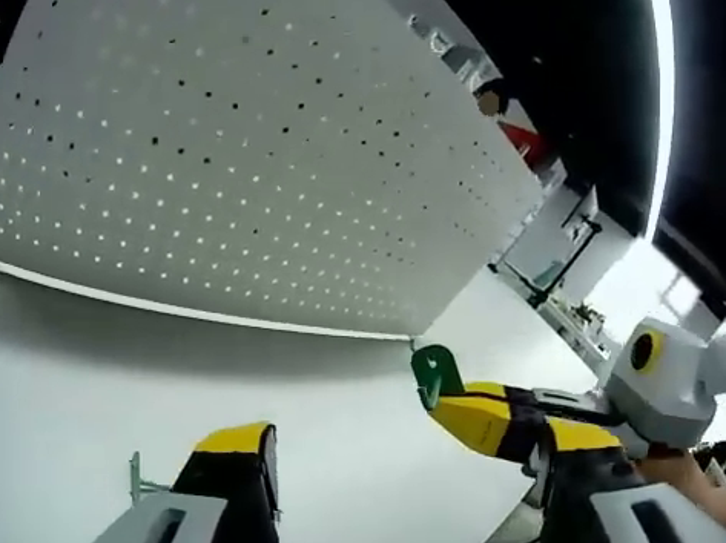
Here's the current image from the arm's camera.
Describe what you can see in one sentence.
A white board full of small holes stands over a white surface, while a robot arm with yellow and black gripper fingers holds a green hook-shaped piece near the board's corner.

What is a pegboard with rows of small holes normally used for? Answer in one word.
Hanging

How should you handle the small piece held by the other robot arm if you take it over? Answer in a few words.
Grip its flat plate gently.

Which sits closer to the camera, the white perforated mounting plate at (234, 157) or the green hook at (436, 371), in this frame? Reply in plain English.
In the depth comparison of the white perforated mounting plate at (234, 157) and the green hook at (436, 371), the closer one is the green hook.

